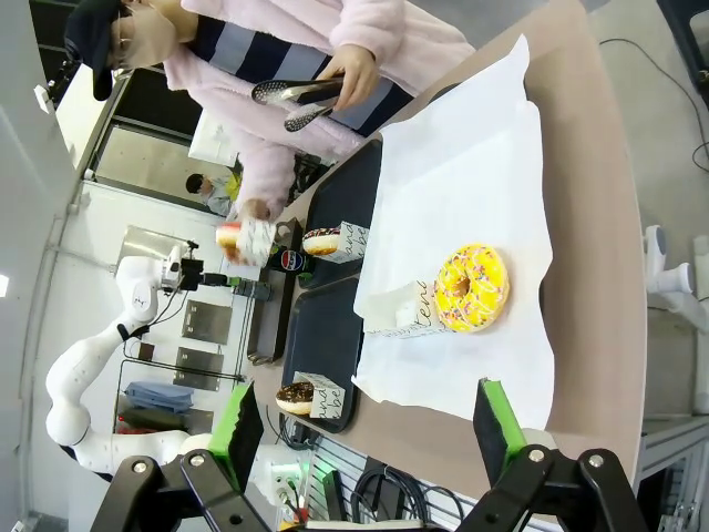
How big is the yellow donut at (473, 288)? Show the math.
Physical span ≈ 8.8 cm
Opposite edges: (472, 244), (472, 331)
Apparent span = 331 - 244 = 87 px
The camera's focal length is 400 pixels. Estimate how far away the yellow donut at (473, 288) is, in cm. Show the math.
Depth = focal length * physical span / apparent span = 400 * 8.8 / 87 = 40.5 cm
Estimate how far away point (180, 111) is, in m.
5.069
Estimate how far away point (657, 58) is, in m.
1.052
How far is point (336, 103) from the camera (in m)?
0.584
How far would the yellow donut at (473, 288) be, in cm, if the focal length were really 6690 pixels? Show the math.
Depth = focal length * physical span / apparent span = 6690 * 8.8 / 87 = 676.7 cm
